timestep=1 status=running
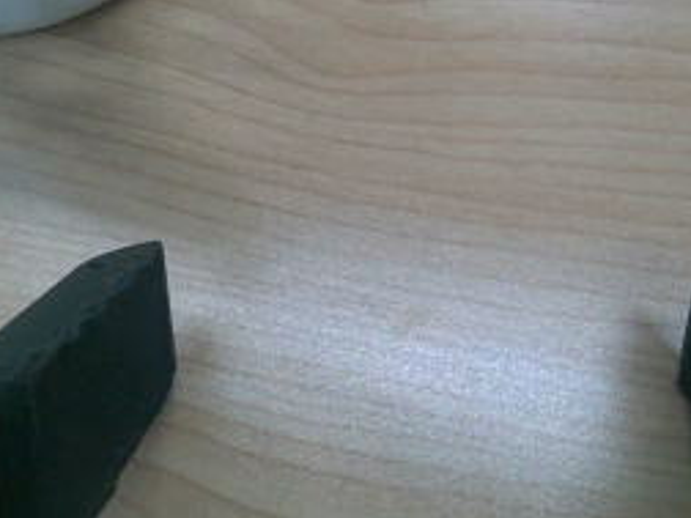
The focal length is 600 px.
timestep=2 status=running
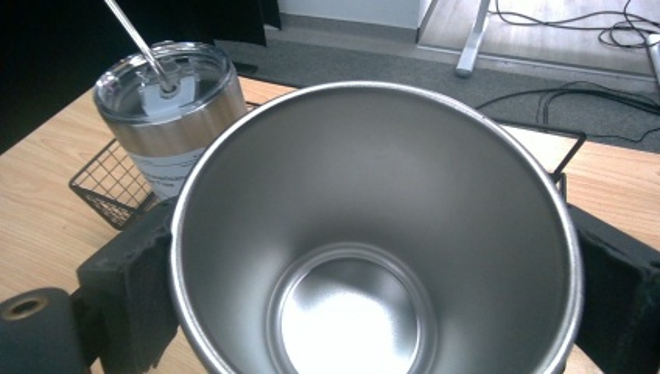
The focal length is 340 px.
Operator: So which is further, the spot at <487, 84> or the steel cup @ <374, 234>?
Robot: The spot at <487, 84>.
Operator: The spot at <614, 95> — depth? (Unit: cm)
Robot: About 135.5 cm.
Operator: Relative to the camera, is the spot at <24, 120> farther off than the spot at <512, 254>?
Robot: Yep.
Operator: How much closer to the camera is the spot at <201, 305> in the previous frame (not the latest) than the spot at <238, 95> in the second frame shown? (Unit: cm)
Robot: 11.6 cm.
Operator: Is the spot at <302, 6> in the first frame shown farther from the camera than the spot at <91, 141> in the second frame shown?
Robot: Nope.
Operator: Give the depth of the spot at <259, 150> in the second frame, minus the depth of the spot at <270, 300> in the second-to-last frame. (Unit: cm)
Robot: -2.1 cm.
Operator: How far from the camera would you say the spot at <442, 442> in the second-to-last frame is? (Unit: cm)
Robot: About 9.7 cm.
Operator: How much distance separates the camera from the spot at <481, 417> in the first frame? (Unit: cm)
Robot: About 9.8 cm.
